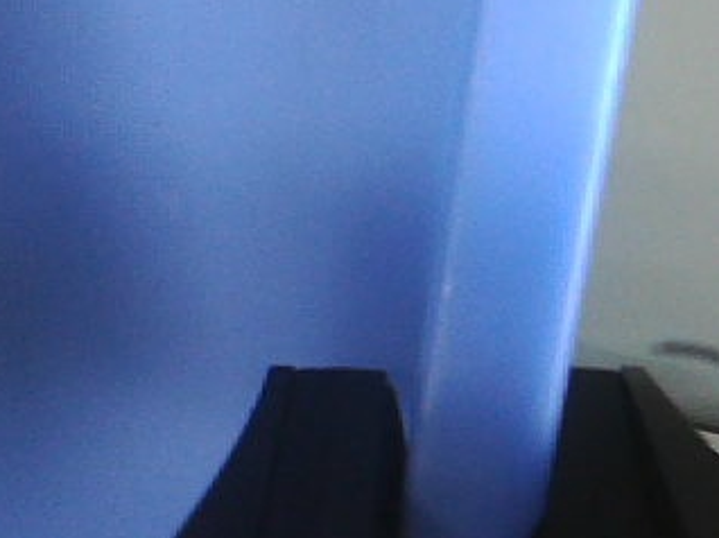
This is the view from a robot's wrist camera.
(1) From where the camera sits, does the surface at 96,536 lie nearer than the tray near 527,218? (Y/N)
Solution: N
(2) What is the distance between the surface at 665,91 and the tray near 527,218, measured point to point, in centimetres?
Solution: 98.9 centimeters
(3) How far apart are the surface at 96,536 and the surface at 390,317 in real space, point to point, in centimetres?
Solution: 5.7 centimeters
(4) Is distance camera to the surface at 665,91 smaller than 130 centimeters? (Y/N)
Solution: Y
